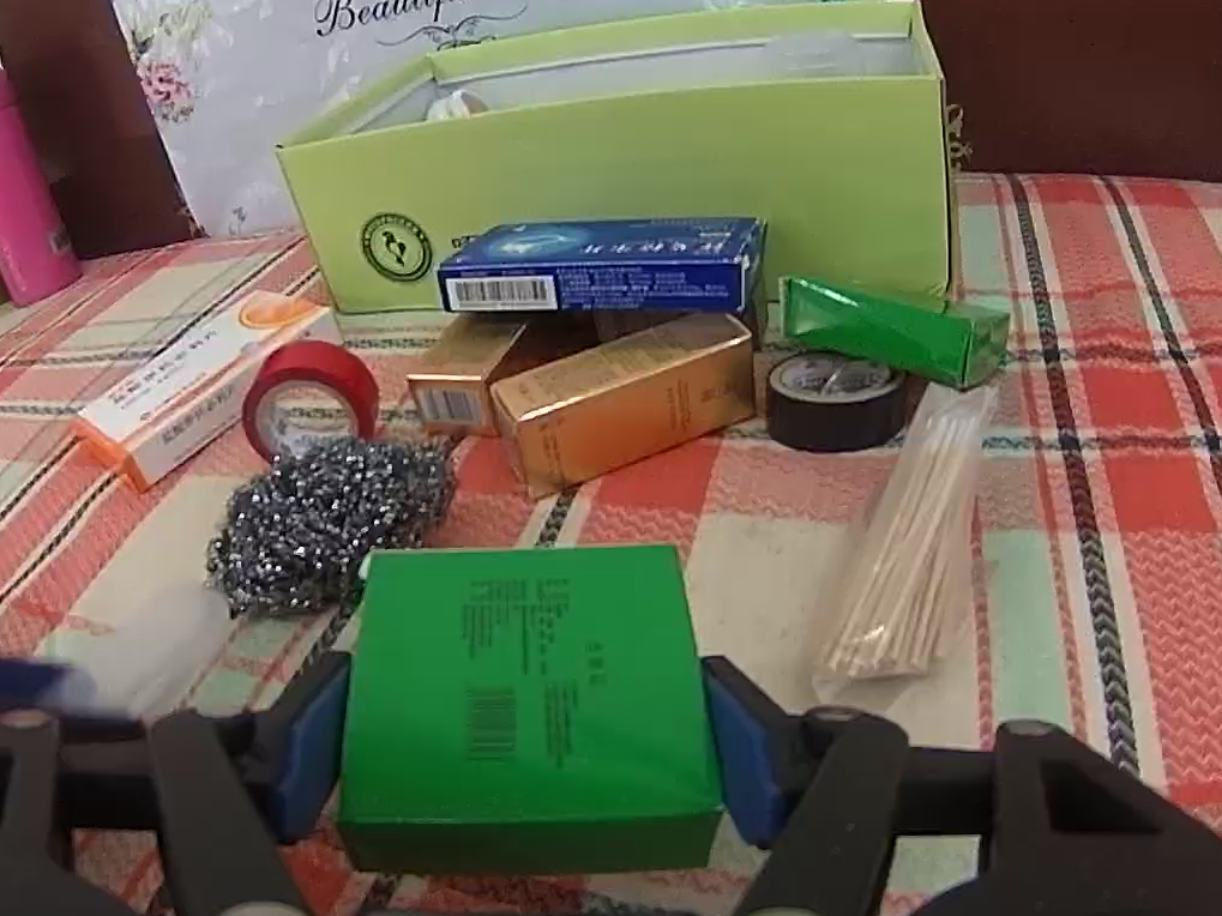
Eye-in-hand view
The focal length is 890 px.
gripper opening for the brown box at [582, 416] (cm) ... 3.7
the brown box at [582, 416] long side (cm) ... 8.2
the brown box at [582, 416] camera depth (cm) ... 26.2
closer to viewer the blue carton vs the green box at [529, 692] ... green box
the black tape roll distance from viewpoint (cm) ... 25.5
